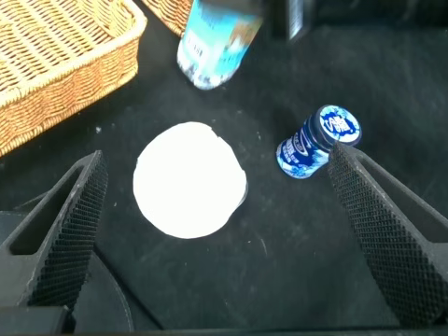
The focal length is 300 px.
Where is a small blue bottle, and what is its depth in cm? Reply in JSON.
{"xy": [330, 126], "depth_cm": 27.3}
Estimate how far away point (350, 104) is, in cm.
40.7
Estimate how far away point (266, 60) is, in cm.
39.9
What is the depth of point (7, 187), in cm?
25.4
